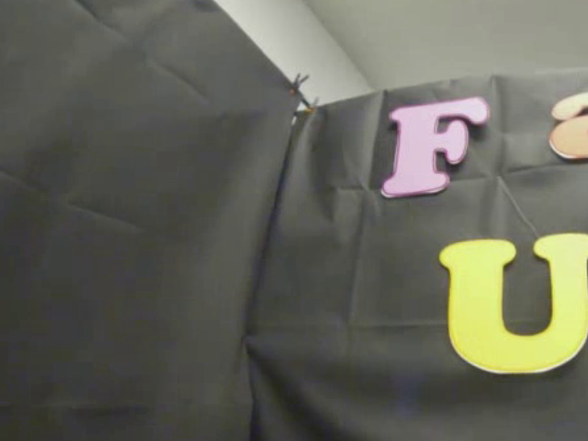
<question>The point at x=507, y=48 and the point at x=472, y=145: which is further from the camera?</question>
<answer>the point at x=507, y=48</answer>
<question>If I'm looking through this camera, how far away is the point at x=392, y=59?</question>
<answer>approximately 272.7 cm</answer>
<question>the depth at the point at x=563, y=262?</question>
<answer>approximately 72.8 cm</answer>
